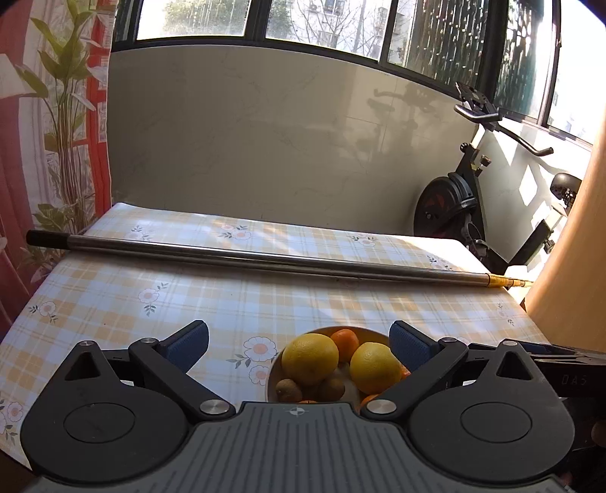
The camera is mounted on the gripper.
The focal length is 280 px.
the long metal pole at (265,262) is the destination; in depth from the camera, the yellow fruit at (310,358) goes farther
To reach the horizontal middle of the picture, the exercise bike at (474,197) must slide left.
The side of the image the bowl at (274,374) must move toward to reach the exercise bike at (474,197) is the right.
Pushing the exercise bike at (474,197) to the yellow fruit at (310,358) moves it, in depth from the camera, closer
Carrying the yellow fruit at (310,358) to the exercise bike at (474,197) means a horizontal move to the right in the frame.
